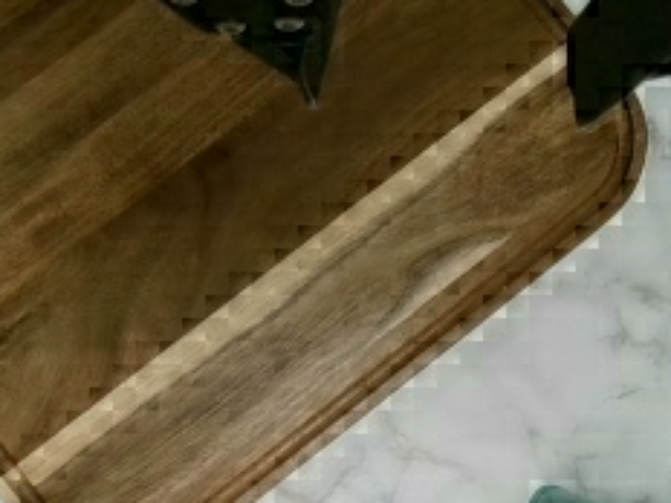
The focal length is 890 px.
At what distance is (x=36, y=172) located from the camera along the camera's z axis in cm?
47.2

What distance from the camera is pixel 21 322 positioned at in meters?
0.46

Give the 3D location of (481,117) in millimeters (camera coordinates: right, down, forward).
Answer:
(79, -73, 491)

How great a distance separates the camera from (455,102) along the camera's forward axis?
0.49 metres

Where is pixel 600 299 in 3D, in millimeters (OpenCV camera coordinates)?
(144, 26, 499)

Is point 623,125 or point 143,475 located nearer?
point 143,475

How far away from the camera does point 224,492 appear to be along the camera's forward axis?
457 millimetres

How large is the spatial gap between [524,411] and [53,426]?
0.822 feet

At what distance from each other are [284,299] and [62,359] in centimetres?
12.1

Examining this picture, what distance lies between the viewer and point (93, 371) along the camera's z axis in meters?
0.46

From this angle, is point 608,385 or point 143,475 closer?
point 143,475

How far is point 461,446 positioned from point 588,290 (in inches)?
4.35

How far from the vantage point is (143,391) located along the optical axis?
46.0 cm

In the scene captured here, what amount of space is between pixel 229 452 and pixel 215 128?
17.3cm

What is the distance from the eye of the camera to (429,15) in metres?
0.49

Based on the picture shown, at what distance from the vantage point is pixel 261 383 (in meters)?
0.47

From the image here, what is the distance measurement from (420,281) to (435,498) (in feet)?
0.38

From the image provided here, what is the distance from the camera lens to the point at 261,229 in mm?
475

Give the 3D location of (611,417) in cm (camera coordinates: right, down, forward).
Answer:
(14.8, 9.0, 49.3)

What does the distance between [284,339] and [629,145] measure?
215 millimetres
